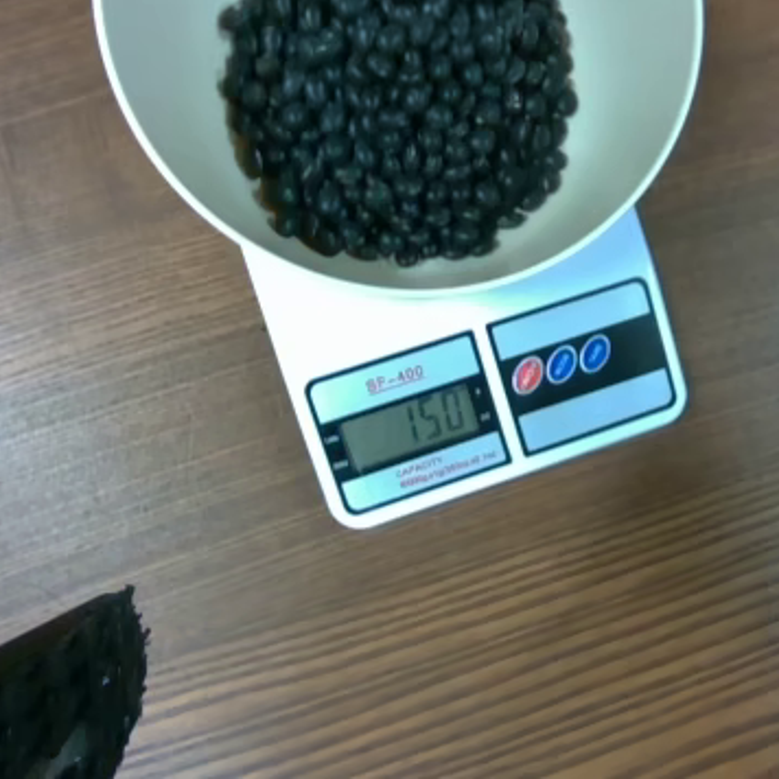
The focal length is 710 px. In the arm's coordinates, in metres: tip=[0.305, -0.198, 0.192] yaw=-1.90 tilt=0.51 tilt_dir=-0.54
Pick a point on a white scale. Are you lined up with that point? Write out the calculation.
White scale: pixel (456, 392)
Where the gripper would land: (433, 489)
Gap right in the picture ~ 0.009 m
Gap up in the picture ~ 0.039 m
Picture right, in the arm's axes = (cos(yaw), sin(yaw)) = (cos(-1.90), sin(-1.90)) = (-0.323, -0.946)
Picture up, in the arm's axes = (-sin(yaw), cos(yaw)) = (0.946, -0.323)
Move = gap right * picture right + gap up * picture up = 0.009 * (-0.323, -0.946) + 0.039 * (0.946, -0.323) = (0.034, -0.021) m
Goal = tip + move = (0.305, -0.198) + (0.034, -0.021) = (0.339, -0.219) m
Distance to move = sqrt(0.034**2 + (-0.021)**2) = 0.040 m
Lined up (within 0.02 m)? 0.040 >= 0.02, so no
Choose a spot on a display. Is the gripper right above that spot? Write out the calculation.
Display: pixel (412, 427)
Where the gripper would land: (433, 489)
Gap right in the picture ~ -0.008 m
Gap up in the picture ~ 0.025 m
Picture right, in the arm's axes = (cos(yaw), sin(yaw)) = (cos(-1.90), sin(-1.90)) = (-0.323, -0.946)
Picture up, in the arm's axes = (-sin(yaw), cos(yaw)) = (0.946, -0.323)
Move = gap right * picture right + gap up * picture up = -0.008 * (-0.323, -0.946) + 0.025 * (0.946, -0.323) = (0.026, -0.001) m
Goal = tip + move = (0.305, -0.198) + (0.026, -0.001) = (0.331, -0.199) m
Distance to move = sqrt(0.026**2 + (-0.001)**2) = 0.026 m
Lined up (within 0.02 m)? 0.026 >= 0.02, so no
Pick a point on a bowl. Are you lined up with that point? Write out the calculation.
Bowl: pixel (635, 31)
Where the gripper would land: (433, 489)
Gap right in the picture ~ 0.064 m
Gap up in the picture ~ 0.157 m
Picture right, in the arm's axes = (cos(yaw), sin(yaw)) = (cos(-1.90), sin(-1.90)) = (-0.323, -0.946)
Picture up, in the arm's axes = (-sin(yaw), cos(yaw)) = (0.946, -0.323)
Move = gap right * picture right + gap up * picture up = 0.064 * (-0.323, -0.946) + 0.157 * (0.946, -0.323) = (0.128, -0.111) m
Goal = tip + move = (0.305, -0.198) + (0.128, -0.111) = (0.433, -0.309) m
Distance to move = sqrt(0.128**2 + (-0.111)**2) = 0.169 m
Lined up (within 0.02 m)? 0.169 >= 0.02, so no
